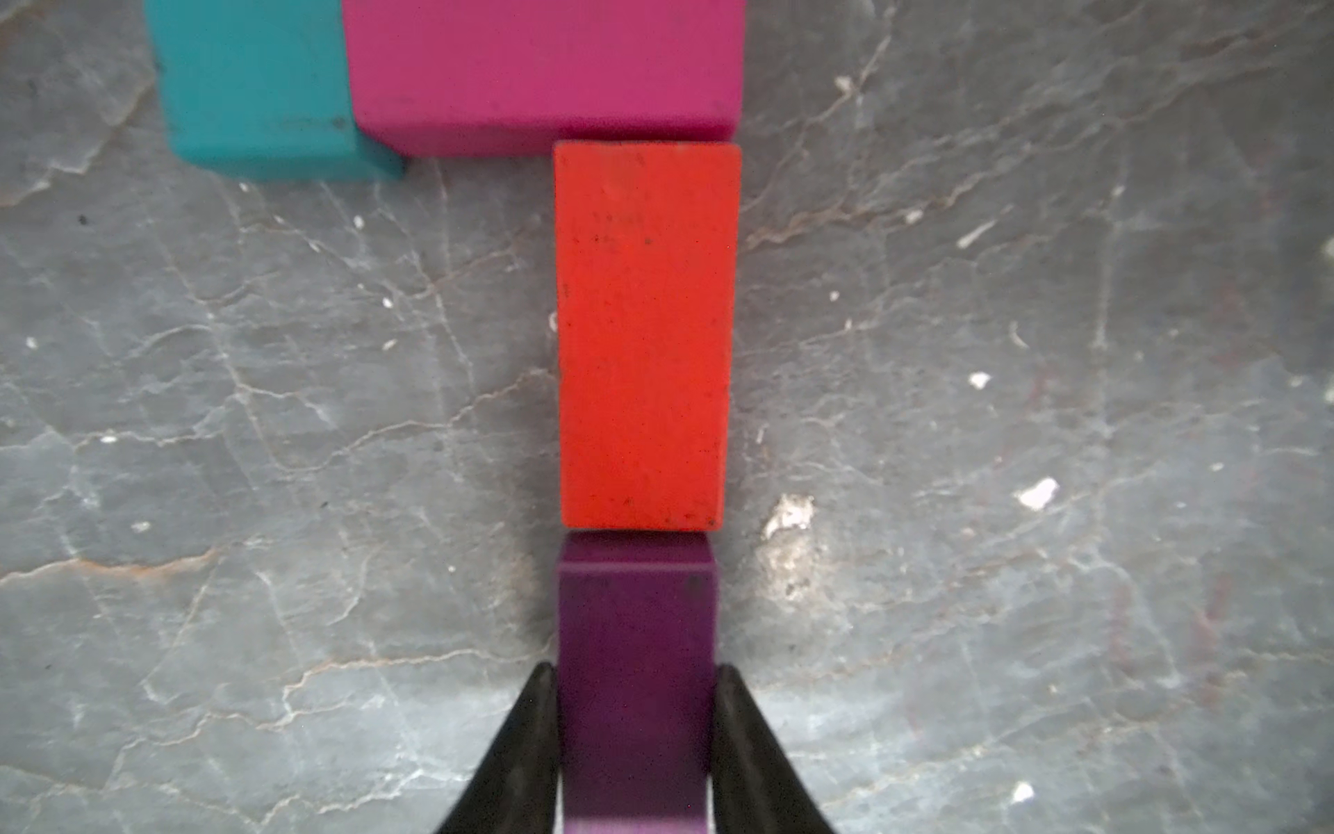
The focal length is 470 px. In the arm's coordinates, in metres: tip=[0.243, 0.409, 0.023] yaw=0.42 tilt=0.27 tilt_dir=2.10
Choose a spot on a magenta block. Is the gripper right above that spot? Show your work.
Magenta block: pixel (540, 71)
Where the gripper would land: (650, 684)
Gap right in the image ≈ -0.016 m
Gap up in the image ≈ 0.101 m
Image right, in the arm's axes = (cos(yaw), sin(yaw)) = (cos(0.42), sin(0.42)) = (0.913, 0.408)
Image up, in the arm's axes = (-sin(yaw), cos(yaw)) = (-0.408, 0.913)
Move = gap right × image right + gap up × image up = -0.016 × (0.913, 0.408) + 0.101 × (-0.408, 0.913) = (-0.056, 0.086) m
New position = tip + move = (0.243, 0.409) + (-0.056, 0.086) = (0.187, 0.495) m
Distance to move = √((-0.056)² + 0.086²) = 0.103 m
Lined up (within 0.02 m)? 0.103 ≥ 0.02, so no
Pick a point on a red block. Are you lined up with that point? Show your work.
Red block: pixel (643, 332)
Where the gripper would land: (650, 684)
Gap right in the image ≈ -0.002 m
Gap up in the image ≈ 0.065 m
Image right, in the arm's axes = (cos(yaw), sin(yaw)) = (cos(0.42), sin(0.42)) = (0.913, 0.408)
Image up, in the arm's axes = (-sin(yaw), cos(yaw)) = (-0.408, 0.913)
Move = gap right × image right + gap up × image up = -0.002 × (0.913, 0.408) + 0.065 × (-0.408, 0.913) = (-0.028, 0.059) m
New position = tip + move = (0.243, 0.409) + (-0.028, 0.059) = (0.215, 0.468) m
Distance to move = √((-0.028)² + 0.059²) = 0.065 m
Lined up (within 0.02 m)? 0.065 ≥ 0.02, so no
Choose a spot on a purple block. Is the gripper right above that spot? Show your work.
Purple block: pixel (635, 635)
Where the gripper would land: (650, 684)
Gap right in the image ≈ -0.002 m
Gap up in the image ≈ 0.017 m
Image right, in the arm's axes = (cos(yaw), sin(yaw)) = (cos(0.42), sin(0.42)) = (0.913, 0.408)
Image up, in the arm's axes = (-sin(yaw), cos(yaw)) = (-0.408, 0.913)
Move = gap right × image right + gap up × image up = -0.002 × (0.913, 0.408) + 0.017 × (-0.408, 0.913) = (-0.009, 0.015) m
New position = tip + move = (0.243, 0.409) + (-0.009, 0.015) = (0.234, 0.424) m
Distance to move = √((-0.009)² + 0.015²) = 0.017 m
Lined up (within 0.02 m)? 0.017 < 0.02, so yes
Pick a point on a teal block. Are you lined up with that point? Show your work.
Teal block: pixel (253, 87)
Where the gripper would land: (650, 684)
Gap right in the image ≈ -0.061 m
Gap up in the image ≈ 0.101 m
Image right, in the arm's axes = (cos(yaw), sin(yaw)) = (cos(0.42), sin(0.42)) = (0.913, 0.408)
Image up, in the arm's axes = (-sin(yaw), cos(yaw)) = (-0.408, 0.913)
Move = gap right × image right + gap up × image up = -0.061 × (0.913, 0.408) + 0.101 × (-0.408, 0.913) = (-0.097, 0.067) m
New position = tip + move = (0.243, 0.409) + (-0.097, 0.067) = (0.146, 0.476) m
Distance to move = √((-0.097)² + 0.067²) = 0.118 m
Lined up (within 0.02 m)? 0.118 ≥ 0.02, so no
